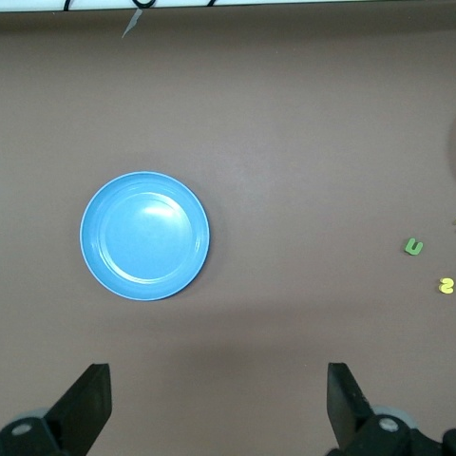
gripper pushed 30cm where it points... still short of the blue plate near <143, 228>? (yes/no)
yes
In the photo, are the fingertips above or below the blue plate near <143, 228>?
In the photo, the fingertips are below the blue plate near <143, 228>.
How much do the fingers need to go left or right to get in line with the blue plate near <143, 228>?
Best guess: 14.6cm to the left.
